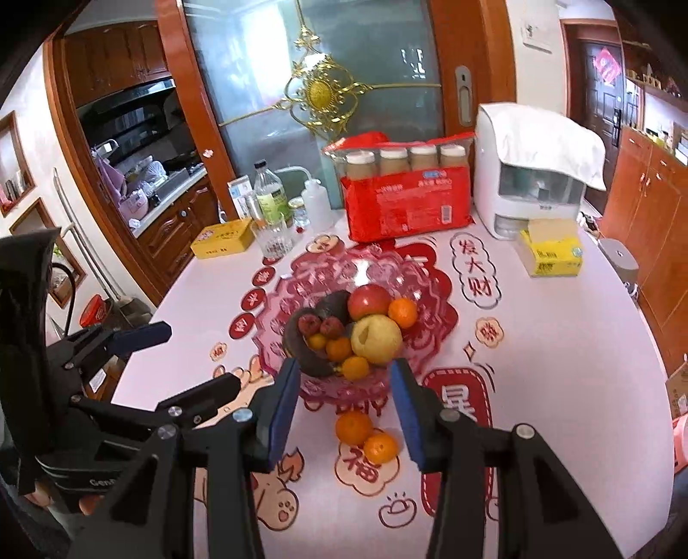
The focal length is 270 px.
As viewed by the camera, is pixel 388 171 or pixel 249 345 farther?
pixel 388 171

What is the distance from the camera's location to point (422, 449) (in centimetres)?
6.7

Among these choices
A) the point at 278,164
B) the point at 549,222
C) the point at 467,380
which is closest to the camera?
the point at 467,380

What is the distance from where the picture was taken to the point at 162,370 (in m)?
0.426

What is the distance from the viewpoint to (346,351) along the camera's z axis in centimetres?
36.2

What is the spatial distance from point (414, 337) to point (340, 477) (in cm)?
21.4

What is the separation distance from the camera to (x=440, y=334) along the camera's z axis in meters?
0.310

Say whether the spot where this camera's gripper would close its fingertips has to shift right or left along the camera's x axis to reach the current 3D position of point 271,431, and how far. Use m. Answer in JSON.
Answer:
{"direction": "left", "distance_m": 0.024}

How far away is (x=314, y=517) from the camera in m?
0.235

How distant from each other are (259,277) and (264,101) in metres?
0.472

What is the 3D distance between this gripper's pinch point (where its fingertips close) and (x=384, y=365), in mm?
225

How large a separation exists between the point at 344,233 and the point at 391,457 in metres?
0.496

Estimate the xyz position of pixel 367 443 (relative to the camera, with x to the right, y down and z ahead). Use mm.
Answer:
(26, 173, 273)

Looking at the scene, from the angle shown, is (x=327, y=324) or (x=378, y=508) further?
(x=327, y=324)

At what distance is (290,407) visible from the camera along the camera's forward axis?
94 millimetres

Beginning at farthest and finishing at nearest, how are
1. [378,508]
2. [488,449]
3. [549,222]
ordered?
[549,222] → [378,508] → [488,449]

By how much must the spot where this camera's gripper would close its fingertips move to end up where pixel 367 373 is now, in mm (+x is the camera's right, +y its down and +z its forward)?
(28, 63, 198)

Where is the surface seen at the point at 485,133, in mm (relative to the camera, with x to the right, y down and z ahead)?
(276, -320, 388)

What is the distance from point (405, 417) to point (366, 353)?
0.250 metres

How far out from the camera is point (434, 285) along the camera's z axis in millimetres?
367

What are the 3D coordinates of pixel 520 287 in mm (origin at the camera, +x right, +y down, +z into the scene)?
(330, -16, 415)

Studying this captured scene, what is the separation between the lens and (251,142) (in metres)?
0.615

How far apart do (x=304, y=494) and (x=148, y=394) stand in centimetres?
36.9

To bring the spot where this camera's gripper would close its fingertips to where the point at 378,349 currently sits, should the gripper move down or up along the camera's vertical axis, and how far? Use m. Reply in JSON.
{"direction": "down", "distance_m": 0.032}

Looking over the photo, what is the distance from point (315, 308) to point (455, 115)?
55.9cm

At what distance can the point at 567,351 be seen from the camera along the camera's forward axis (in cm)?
30.6

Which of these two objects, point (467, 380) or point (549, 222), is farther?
point (549, 222)
